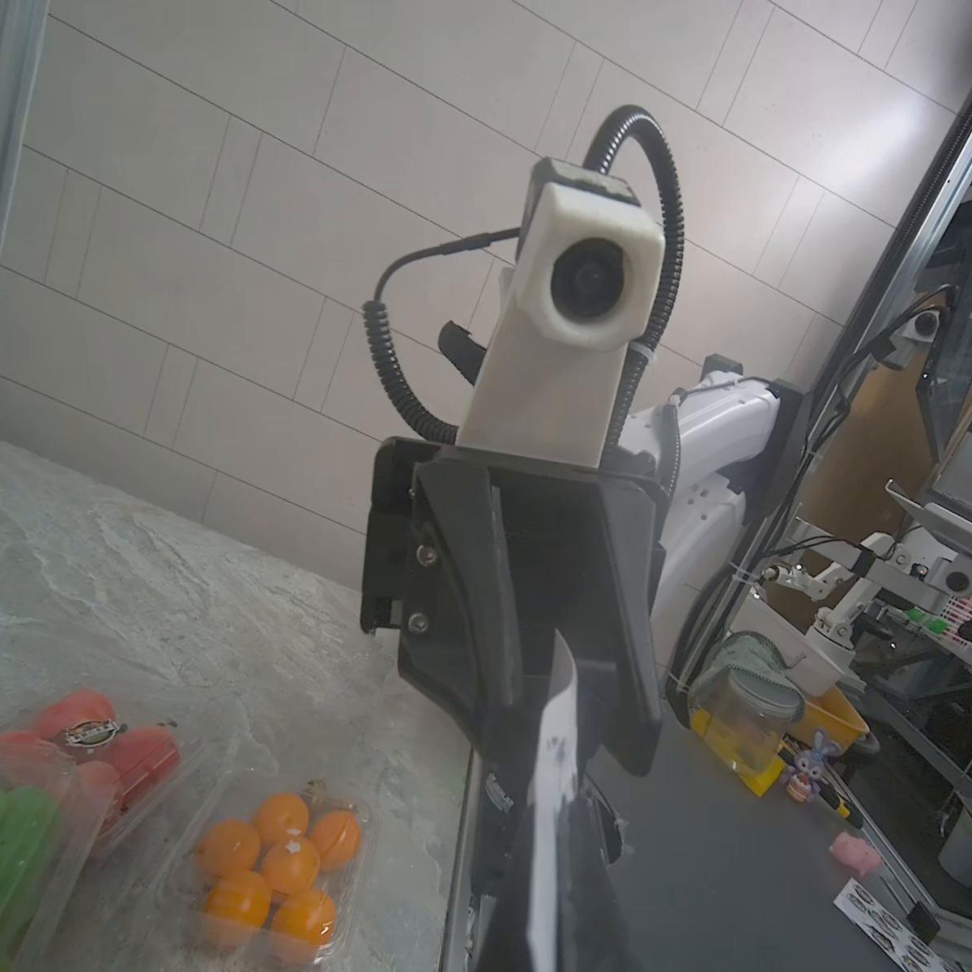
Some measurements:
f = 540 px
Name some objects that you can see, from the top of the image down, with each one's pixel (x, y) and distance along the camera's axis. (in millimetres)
1. yellow plastic bin: [832, 712]; 905 mm
2. clear plastic container: [748, 715]; 663 mm
3. red ball: [142, 757]; 325 mm
4. orange ball: [282, 816]; 331 mm
5. orange ball: [336, 835]; 339 mm
6. orange ball: [230, 846]; 305 mm
7. orange ball: [292, 866]; 306 mm
8. clear plastic container: [272, 869]; 303 mm
9. orange ball: [238, 905]; 283 mm
10. orange ball: [305, 922]; 288 mm

